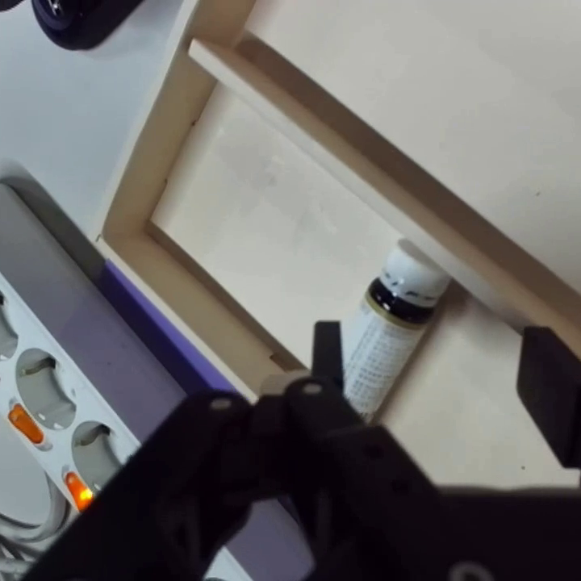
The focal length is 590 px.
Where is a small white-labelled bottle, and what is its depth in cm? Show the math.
Position in the image: (404, 291)
Endpoints: (356, 314), (416, 346)
Size in the image = sqrt((416 - 356)^2 + (346 - 314)^2) = 68 px
Real size: about 2.3 cm
Distance = focal length * real size / size in the image = 590 * 2.3 / 68 = 20.0 cm
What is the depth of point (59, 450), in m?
0.275
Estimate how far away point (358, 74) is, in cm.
20.0
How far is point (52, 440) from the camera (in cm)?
27.2
